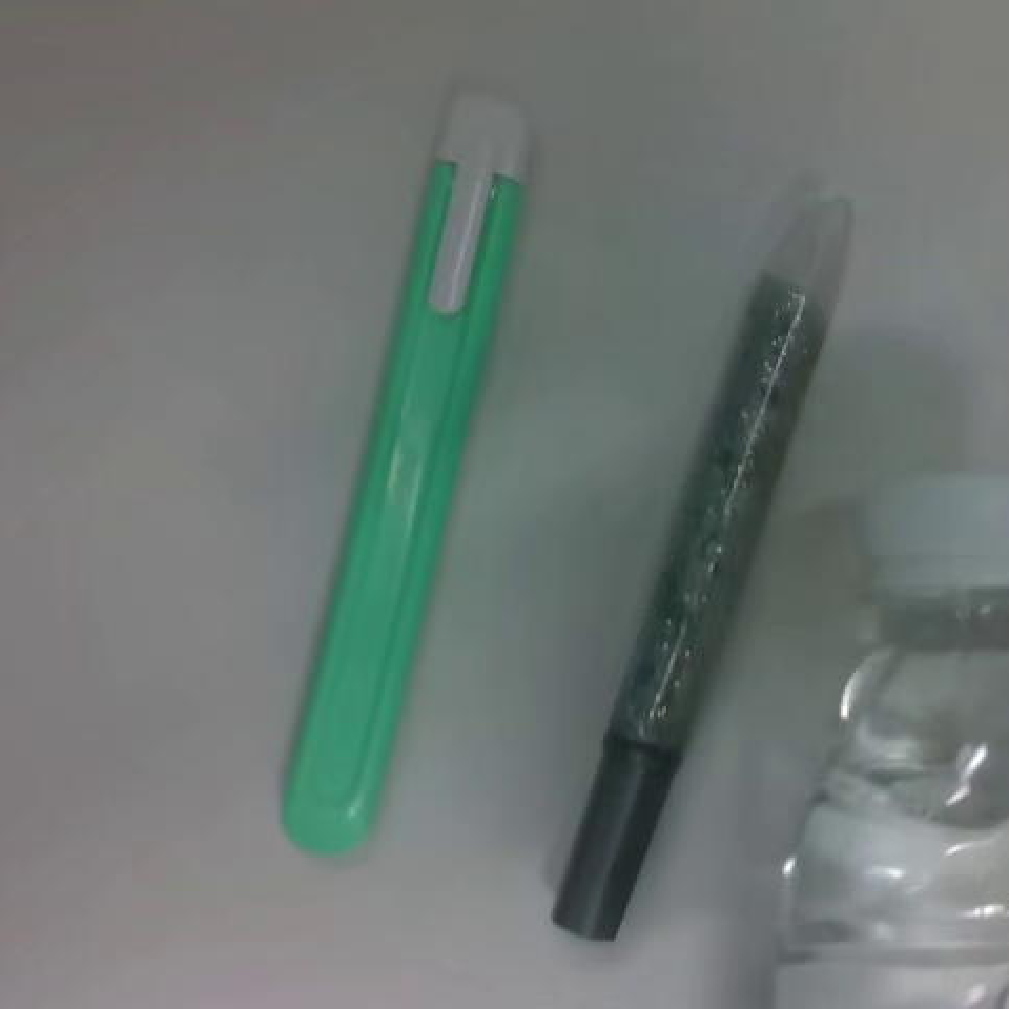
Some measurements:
What is the depth value of the art knife at <396, 507> in mm? Reply in plain English. Close to 216 mm.
how long is the art knife at <396, 507> actually, not in the image
Answer in mm. Reply in plain English. Approximately 132 mm.
gripper aperture needed for the art knife at <396, 507> in mm? Reply in plain English. Just about 16 mm.
